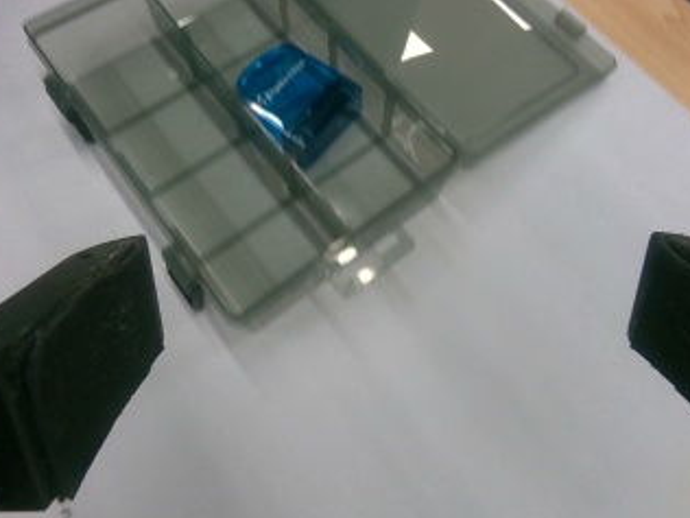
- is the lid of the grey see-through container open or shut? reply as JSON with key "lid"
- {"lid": "open"}
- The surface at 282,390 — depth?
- 22.5 cm
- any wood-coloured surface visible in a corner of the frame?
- Yes, at the top right.
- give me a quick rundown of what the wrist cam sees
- A grey translucent plastic container with compartments sits on a white surface with its lid swung open, and a small shiny blue item is inside it. Black gripper fingers show at the left and right edges, with nothing between them. The image is a bit blurry, and a bit of wood-toned surface shows at the top right.
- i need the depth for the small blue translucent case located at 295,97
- 25.1 cm
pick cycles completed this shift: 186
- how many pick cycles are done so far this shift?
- 186 pick cycles have been completed this shift.
